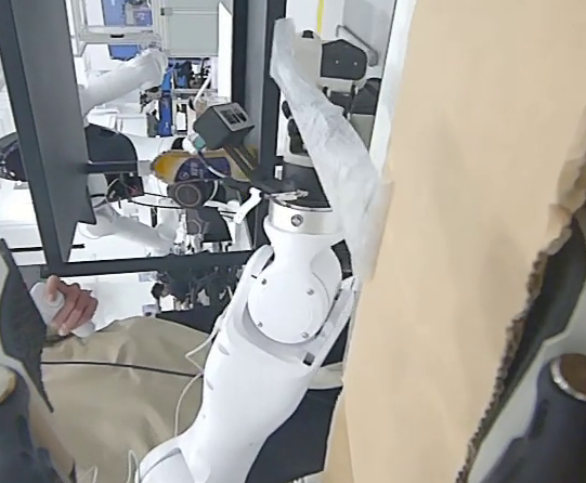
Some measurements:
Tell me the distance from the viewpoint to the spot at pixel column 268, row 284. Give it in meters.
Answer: It's roughly 0.498 meters from the lens.
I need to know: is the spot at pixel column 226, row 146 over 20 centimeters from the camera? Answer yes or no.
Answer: yes
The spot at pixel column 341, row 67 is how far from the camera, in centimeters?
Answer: Looks like 50.1 centimeters.
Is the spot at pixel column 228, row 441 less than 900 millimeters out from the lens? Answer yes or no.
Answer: yes
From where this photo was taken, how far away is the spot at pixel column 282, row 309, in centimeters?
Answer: Roughly 49.4 centimeters from the viewpoint.
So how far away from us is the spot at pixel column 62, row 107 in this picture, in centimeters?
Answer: The camera is 80.4 centimeters from the spot at pixel column 62, row 107.
